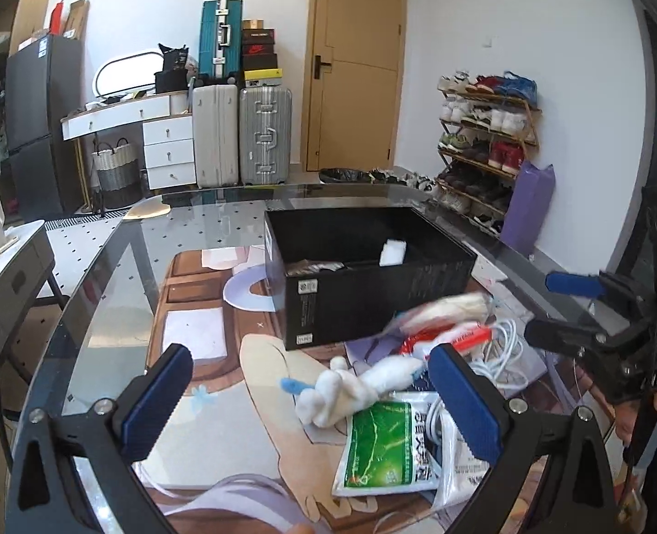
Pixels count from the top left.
(1) Could you estimate how far point (425, 51) is from the camera? Tell me briefly.
Solution: Maybe 178 cm.
(2) Point (485, 176) vs point (306, 114): is the first one nearer the camera?
Solution: yep
(3) Estimate how far point (291, 264) lies from the green packet seen at (382, 449) in the physical scene. Tell me briefly.
Solution: Around 21 cm.
(4) What depth would a depth sensor at the camera report for the white plush toy? Answer in a sentence.
Solution: I'd estimate 16 cm.
(5) From where this photo was taken, how far away is the shoe rack? Tell me briefly.
Solution: 143 cm from the camera.
